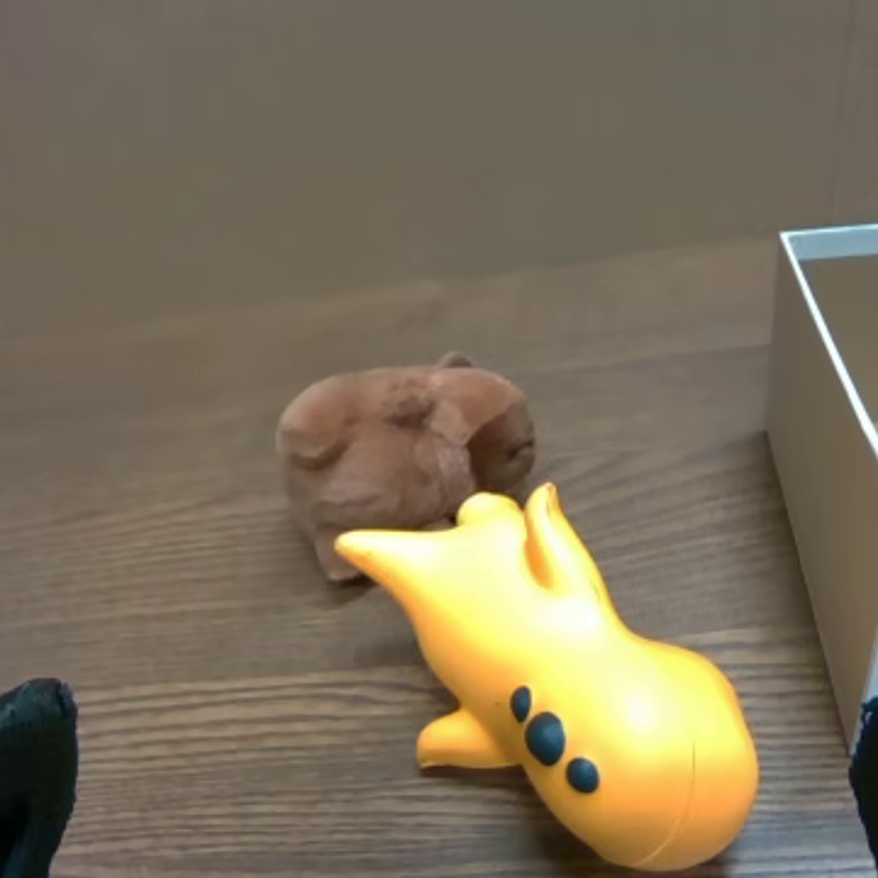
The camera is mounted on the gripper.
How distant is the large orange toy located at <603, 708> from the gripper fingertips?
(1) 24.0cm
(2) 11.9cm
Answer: 2
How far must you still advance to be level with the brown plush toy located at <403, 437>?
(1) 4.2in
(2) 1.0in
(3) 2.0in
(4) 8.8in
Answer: 4
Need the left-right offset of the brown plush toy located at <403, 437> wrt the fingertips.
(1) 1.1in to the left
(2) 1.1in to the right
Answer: 1
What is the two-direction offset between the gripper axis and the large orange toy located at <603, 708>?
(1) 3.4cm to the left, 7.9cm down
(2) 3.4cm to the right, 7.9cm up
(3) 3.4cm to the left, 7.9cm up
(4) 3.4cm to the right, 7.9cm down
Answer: 4
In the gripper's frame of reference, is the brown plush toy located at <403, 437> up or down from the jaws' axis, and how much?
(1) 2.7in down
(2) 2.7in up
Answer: 1
